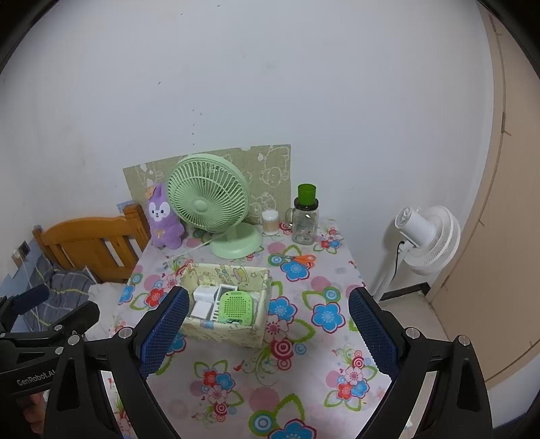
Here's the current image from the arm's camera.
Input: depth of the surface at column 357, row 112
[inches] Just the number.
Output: 21.5
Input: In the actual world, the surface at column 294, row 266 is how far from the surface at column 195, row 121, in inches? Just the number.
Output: 20.8
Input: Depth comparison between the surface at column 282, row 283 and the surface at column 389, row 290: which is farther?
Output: surface at column 389, row 290
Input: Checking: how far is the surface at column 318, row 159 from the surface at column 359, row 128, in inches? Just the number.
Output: 7.1
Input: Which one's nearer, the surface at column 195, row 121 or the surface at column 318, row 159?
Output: surface at column 195, row 121
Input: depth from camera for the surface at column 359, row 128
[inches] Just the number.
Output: 22.8
